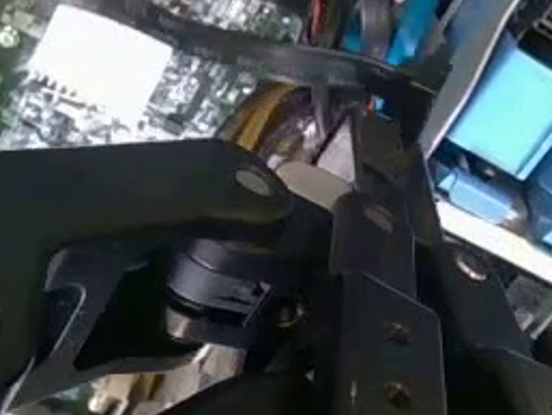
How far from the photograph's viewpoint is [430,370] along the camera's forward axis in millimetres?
88

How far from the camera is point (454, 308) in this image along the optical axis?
4.41 inches

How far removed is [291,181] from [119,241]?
36mm

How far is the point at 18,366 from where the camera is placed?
71mm

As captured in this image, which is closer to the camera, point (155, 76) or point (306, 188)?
point (306, 188)

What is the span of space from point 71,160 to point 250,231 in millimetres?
23

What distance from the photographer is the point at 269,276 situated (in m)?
0.109

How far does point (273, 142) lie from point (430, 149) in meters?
0.083

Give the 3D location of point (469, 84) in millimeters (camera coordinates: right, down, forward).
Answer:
(44, -28, 190)

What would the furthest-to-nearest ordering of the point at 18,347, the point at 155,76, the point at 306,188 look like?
the point at 155,76 → the point at 306,188 → the point at 18,347

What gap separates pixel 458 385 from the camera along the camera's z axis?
10.3 cm

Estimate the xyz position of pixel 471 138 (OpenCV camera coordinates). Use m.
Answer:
(0.046, -0.016, 0.195)

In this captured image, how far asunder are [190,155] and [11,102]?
10.03 inches

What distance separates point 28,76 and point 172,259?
0.253m

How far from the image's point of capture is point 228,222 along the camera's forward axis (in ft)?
0.338

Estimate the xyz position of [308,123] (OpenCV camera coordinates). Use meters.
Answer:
(0.010, -0.026, 0.268)

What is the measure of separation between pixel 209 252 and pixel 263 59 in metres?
0.059

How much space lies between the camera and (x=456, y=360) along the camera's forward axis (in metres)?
0.106

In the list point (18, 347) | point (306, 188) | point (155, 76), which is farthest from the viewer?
point (155, 76)

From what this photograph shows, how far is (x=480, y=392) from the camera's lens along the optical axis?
0.097 meters

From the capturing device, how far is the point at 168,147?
0.109 meters

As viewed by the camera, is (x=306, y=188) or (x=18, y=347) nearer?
(x=18, y=347)
